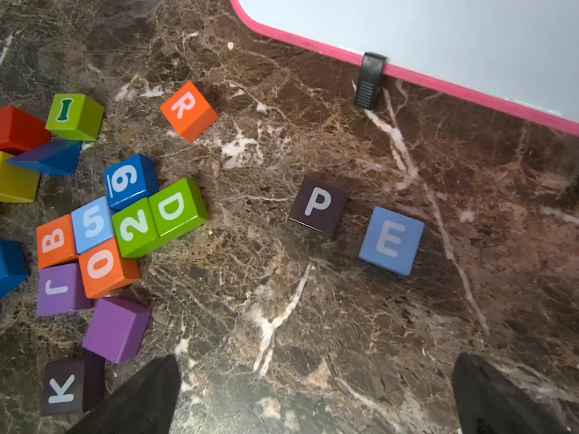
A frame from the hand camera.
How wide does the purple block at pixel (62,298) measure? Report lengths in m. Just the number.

0.032

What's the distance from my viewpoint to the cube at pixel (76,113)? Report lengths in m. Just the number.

0.217

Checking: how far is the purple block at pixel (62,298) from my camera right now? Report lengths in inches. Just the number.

7.5

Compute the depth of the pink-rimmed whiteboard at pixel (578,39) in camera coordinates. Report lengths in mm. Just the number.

132

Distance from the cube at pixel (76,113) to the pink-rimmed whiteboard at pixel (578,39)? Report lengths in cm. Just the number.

31.5

